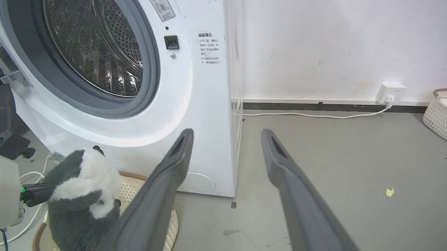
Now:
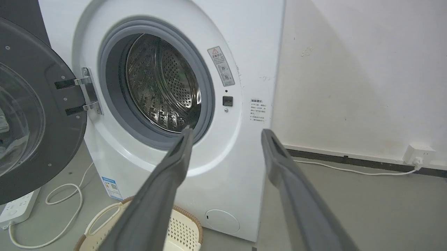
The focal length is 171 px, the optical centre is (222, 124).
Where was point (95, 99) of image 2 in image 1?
[15, 68]
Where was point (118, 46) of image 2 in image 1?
out of view
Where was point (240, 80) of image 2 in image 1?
[178, 6]
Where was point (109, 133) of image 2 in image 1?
[48, 108]
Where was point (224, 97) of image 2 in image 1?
[166, 38]
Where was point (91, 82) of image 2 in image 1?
[1, 46]
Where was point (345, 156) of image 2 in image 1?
[320, 102]
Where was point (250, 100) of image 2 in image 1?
[198, 35]
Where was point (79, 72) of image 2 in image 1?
out of view
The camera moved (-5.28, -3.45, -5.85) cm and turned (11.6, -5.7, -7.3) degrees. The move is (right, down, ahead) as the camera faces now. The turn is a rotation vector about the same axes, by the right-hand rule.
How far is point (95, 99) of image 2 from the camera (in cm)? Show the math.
Same point in image 1: (15, 68)
Lens distortion: too large to triangulate
Depth by eye ≈ 50.3 cm
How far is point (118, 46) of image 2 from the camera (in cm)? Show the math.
Same point in image 1: out of view, so can't triangulate
Depth by eye ≈ 42.3 cm
